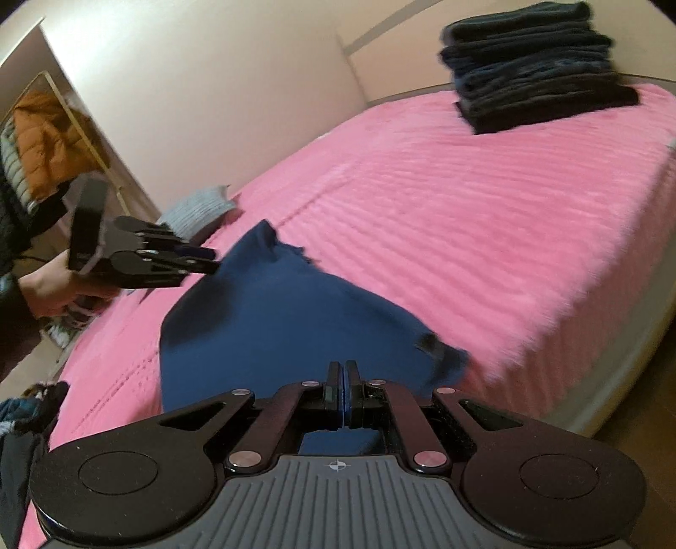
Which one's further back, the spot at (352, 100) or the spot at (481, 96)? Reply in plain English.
Given the spot at (352, 100) and the spot at (481, 96), the farther one from the lens is the spot at (352, 100).
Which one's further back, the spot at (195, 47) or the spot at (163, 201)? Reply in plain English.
Given the spot at (195, 47) and the spot at (163, 201), the farther one from the lens is the spot at (163, 201).
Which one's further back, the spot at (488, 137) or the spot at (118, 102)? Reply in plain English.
Given the spot at (488, 137) and the spot at (118, 102), the farther one from the lens is the spot at (118, 102).
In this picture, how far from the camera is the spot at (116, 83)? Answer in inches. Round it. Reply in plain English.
The distance between the lens and the spot at (116, 83) is 36 inches.
